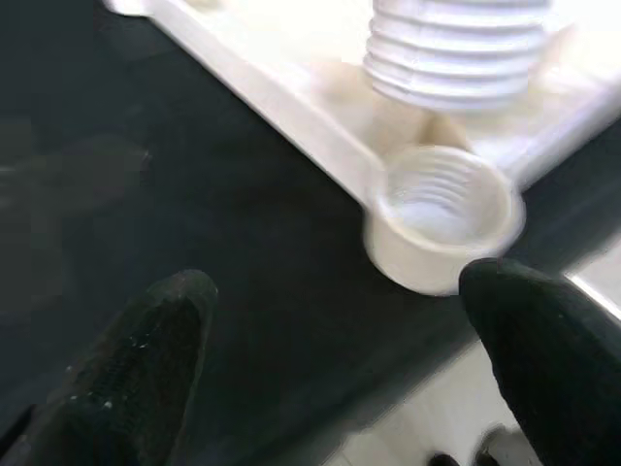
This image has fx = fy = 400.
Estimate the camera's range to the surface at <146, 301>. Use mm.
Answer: Depth: 76 mm.
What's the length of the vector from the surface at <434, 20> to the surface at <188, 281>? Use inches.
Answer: ~4.5 in
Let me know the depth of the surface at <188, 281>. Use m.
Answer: About 0.085 m.
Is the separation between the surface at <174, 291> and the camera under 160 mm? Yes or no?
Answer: yes
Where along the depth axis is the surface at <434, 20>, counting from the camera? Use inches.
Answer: Maybe 5.2 in.
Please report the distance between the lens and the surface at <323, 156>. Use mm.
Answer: Roughly 210 mm.
